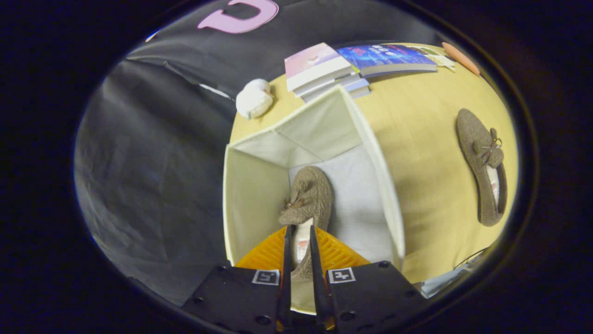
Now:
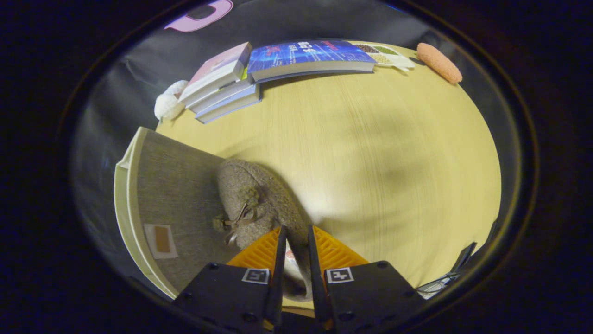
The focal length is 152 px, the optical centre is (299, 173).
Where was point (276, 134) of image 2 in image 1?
[401, 118]
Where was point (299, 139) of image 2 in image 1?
[421, 122]
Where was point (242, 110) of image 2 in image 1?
[356, 100]
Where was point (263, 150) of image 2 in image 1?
[395, 131]
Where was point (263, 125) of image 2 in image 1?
[386, 112]
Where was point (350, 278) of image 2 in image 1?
on the gripper
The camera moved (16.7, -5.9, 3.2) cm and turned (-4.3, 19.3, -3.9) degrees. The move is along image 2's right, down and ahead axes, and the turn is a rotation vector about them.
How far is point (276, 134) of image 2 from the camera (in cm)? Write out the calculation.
Same point in image 1: (401, 118)
Lens distortion: too large to triangulate
Estimated depth ~ 25.7 cm
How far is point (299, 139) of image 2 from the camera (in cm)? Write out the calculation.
Same point in image 1: (421, 122)
Lens distortion: too large to triangulate
Estimated depth ~ 24.4 cm
